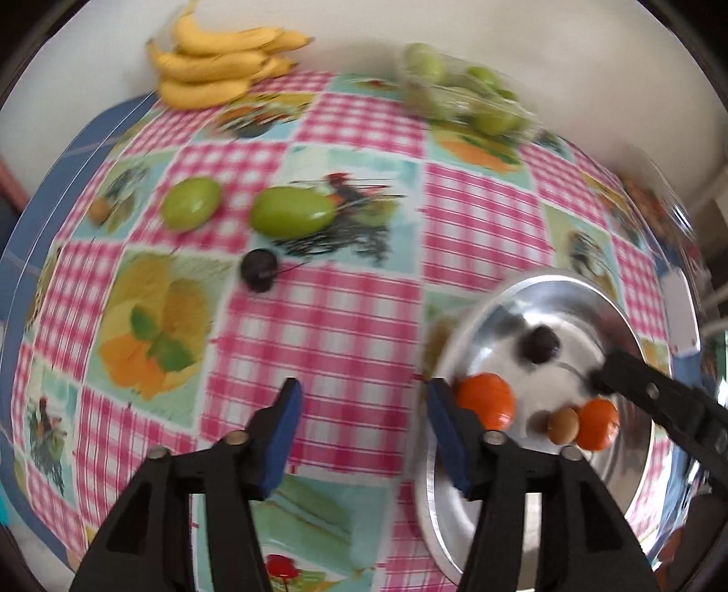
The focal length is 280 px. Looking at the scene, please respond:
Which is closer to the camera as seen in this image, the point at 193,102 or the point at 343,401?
the point at 343,401

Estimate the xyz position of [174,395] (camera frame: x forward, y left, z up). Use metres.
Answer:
(0.142, 0.120, -0.052)

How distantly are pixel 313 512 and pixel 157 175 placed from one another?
31.8 cm

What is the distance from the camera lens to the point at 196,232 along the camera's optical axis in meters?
0.181

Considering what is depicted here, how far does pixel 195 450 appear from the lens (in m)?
0.133

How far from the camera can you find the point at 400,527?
12.9 centimetres

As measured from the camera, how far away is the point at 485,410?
0.428ft

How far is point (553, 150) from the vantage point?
27.8 centimetres

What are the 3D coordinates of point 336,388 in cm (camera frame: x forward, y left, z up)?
(15.6, 1.5, -4.3)

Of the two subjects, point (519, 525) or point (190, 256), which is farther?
point (190, 256)

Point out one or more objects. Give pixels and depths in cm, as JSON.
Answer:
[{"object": "loose cherry", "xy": [259, 269], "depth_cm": 15.5}, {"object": "dark cherry", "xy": [540, 344], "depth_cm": 15.9}, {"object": "small tan fruit", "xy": [563, 425], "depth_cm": 13.6}]

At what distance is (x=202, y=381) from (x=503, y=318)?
0.631 ft

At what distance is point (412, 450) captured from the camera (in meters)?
0.146

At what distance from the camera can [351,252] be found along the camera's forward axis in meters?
0.185

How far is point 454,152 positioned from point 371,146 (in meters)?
0.082

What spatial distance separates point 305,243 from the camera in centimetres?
18.5

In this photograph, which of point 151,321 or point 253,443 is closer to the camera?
point 253,443

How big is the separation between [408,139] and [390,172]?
57mm
